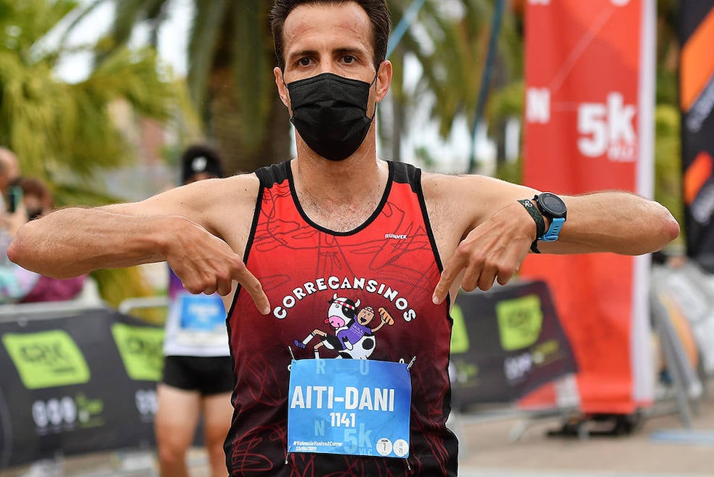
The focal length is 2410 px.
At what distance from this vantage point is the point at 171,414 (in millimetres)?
11914

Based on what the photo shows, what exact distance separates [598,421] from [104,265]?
15811 millimetres

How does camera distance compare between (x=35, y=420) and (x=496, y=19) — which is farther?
(x=496, y=19)

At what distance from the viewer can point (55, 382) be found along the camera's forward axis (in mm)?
14770

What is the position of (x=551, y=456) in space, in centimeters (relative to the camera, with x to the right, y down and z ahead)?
(151, 169, 1875)

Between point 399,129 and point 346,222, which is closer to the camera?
point 346,222

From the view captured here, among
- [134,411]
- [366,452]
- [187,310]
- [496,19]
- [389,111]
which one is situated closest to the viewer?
[366,452]

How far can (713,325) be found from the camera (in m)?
23.7

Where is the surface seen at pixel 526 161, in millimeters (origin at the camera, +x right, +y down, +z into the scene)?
(1452, -654, 20628)

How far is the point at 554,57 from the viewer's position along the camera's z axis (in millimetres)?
20625

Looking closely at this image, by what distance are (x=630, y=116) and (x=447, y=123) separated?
1344 centimetres

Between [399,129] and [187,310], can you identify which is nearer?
[187,310]

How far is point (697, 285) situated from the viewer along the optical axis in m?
24.5

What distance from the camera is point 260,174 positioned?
5.86 metres

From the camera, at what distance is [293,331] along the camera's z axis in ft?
17.9

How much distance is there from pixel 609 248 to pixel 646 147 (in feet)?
48.7

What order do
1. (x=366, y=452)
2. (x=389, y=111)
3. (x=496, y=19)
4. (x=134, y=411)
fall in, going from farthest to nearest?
(x=389, y=111) → (x=496, y=19) → (x=134, y=411) → (x=366, y=452)

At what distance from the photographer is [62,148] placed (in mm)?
22673

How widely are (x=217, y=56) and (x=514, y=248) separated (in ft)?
83.0

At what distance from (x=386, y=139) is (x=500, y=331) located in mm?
23913

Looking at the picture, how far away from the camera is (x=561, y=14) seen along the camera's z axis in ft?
67.6

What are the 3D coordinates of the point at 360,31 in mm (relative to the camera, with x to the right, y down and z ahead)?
(9, -491, 5736)

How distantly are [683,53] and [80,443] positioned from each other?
804 cm
